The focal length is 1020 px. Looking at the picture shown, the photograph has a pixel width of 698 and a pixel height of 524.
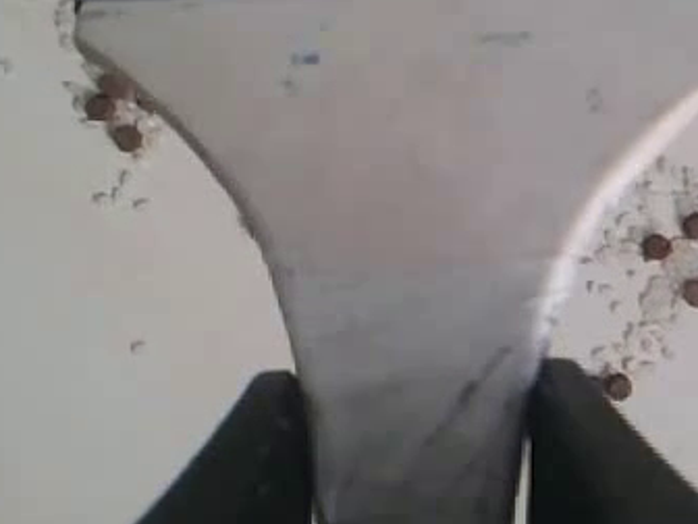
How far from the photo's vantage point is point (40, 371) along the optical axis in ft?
1.02

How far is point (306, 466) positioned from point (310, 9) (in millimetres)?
47

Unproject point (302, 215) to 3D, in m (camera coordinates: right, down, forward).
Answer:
(-0.004, -0.005, 0.099)

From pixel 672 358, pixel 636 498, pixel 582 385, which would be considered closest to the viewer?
pixel 636 498

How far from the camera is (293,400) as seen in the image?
10.9cm

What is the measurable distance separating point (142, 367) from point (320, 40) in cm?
22.5

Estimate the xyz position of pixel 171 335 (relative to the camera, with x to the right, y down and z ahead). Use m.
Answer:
(-0.052, 0.021, 0.308)

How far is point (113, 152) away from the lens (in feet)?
0.98

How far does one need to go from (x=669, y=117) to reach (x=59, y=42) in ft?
0.77

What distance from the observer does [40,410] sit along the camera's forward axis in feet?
1.03

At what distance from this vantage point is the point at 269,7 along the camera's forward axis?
3.95 inches

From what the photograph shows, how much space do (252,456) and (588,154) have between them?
0.04 meters

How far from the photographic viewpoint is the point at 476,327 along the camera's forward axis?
0.318ft

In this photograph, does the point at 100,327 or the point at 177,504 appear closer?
the point at 177,504

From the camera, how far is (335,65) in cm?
9.9

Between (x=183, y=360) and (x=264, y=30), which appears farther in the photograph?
(x=183, y=360)

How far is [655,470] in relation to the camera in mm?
92

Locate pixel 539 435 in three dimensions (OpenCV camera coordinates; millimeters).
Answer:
(19, 17, 104)

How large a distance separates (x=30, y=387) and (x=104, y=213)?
0.184 ft

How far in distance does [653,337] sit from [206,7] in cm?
23.1

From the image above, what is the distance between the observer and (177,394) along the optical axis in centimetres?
31.2

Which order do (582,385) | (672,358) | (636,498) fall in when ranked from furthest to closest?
(672,358), (582,385), (636,498)
